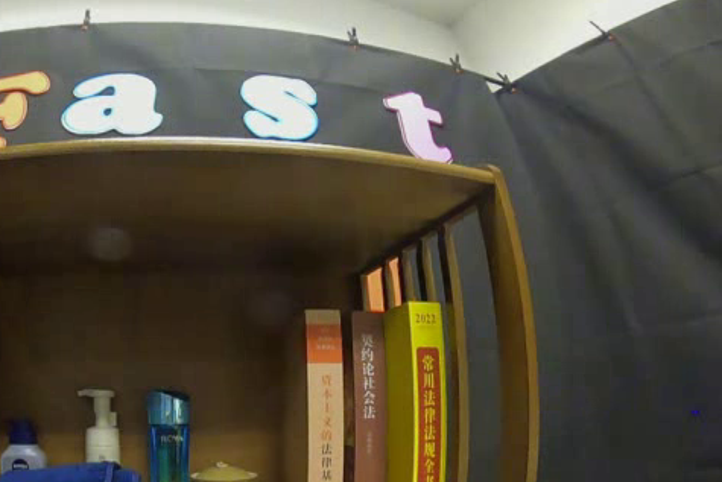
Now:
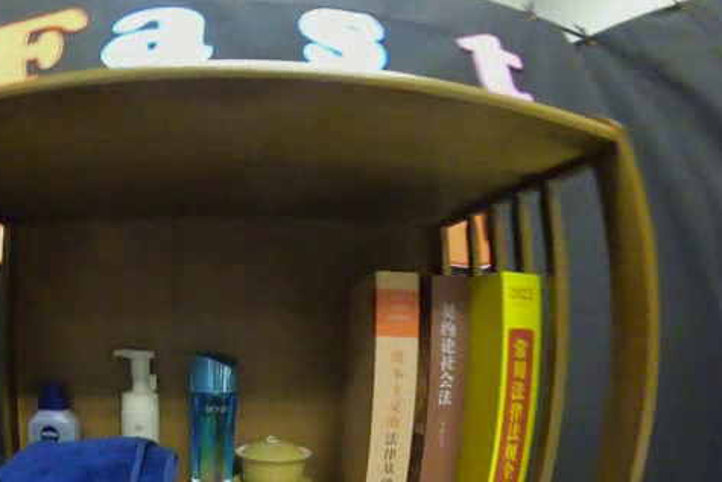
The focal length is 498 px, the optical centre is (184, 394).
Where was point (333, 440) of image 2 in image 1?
[276, 464]
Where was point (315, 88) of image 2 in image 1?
[249, 159]
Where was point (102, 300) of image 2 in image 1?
[65, 345]
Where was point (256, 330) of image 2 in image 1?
[203, 370]
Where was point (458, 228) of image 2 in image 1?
[375, 274]
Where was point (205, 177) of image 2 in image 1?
[161, 235]
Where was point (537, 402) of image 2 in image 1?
[449, 407]
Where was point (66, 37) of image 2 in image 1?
[30, 99]
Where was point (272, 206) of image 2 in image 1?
[215, 260]
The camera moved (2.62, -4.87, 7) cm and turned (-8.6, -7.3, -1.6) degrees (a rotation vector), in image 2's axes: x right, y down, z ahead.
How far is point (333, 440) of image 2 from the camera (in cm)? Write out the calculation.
Match in image 1: (276, 464)
Lens distortion: too large to triangulate
Estimated depth ~ 59.8 cm
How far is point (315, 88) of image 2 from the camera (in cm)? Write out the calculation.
Match in image 1: (249, 159)
Lens distortion: too large to triangulate
Estimated depth ~ 23.5 cm
